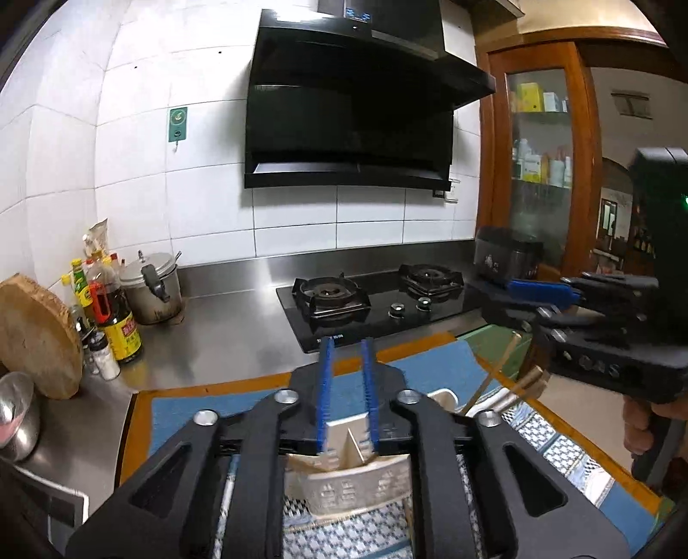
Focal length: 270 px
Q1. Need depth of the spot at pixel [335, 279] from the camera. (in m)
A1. 0.94

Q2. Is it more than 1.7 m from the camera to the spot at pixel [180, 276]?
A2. No

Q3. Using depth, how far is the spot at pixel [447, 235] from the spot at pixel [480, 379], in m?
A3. 0.97

